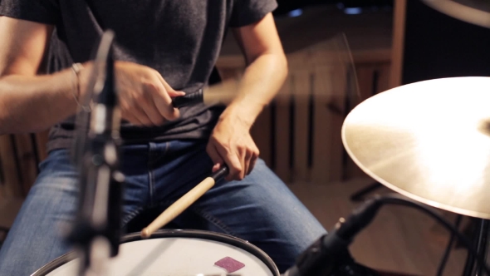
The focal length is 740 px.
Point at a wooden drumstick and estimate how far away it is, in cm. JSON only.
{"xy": [183, 202], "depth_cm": 134.5}
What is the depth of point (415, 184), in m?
1.268
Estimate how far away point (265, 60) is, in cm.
176.8
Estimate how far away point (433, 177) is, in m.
1.280
